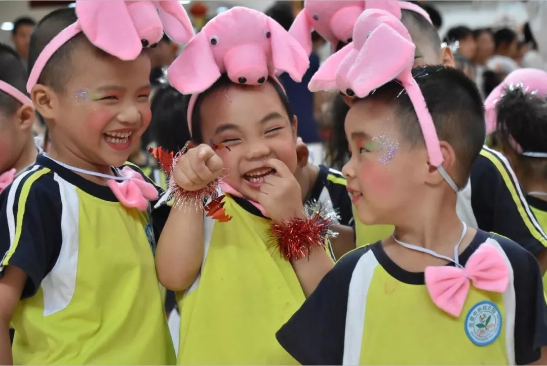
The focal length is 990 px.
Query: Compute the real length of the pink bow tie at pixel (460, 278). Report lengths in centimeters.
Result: It's 10.0 cm long.
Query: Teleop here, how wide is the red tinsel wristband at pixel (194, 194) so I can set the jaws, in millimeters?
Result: About 83 mm, judging by the image.
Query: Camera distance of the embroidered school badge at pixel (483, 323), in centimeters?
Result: Around 121.2 cm.
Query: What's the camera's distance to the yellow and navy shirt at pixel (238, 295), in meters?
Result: It's 1.347 m away.
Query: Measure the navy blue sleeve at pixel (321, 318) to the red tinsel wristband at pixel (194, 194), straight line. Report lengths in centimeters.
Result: Around 24.5 cm, point to point.
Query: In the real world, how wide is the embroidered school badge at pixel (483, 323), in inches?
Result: It measures about 2.2 in.
